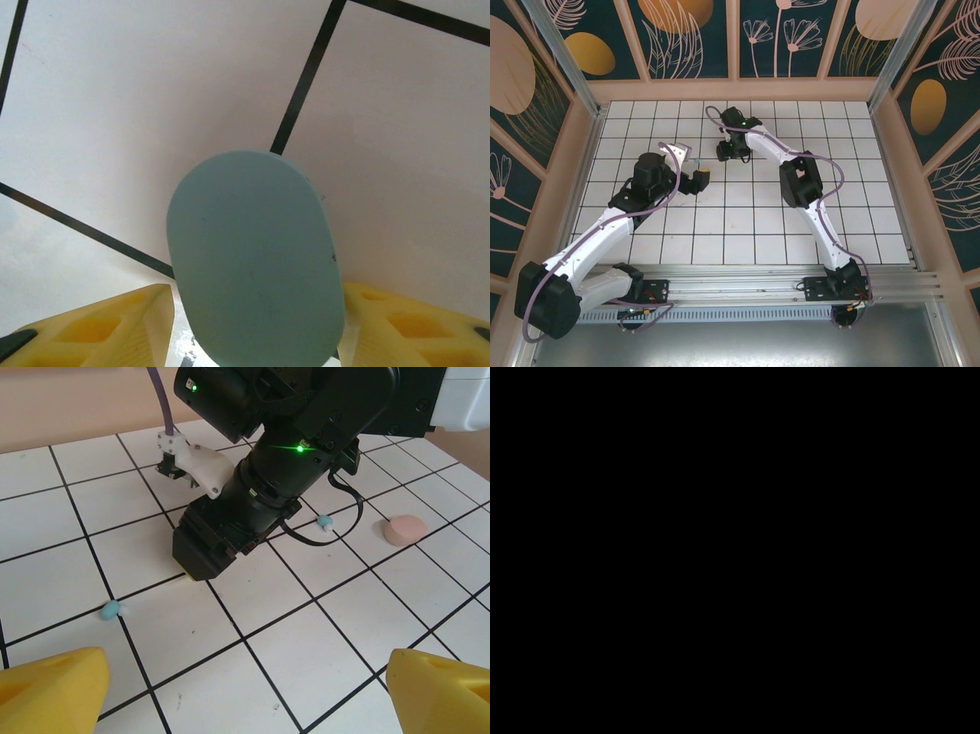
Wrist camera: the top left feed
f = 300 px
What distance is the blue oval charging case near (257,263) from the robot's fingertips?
23 mm.
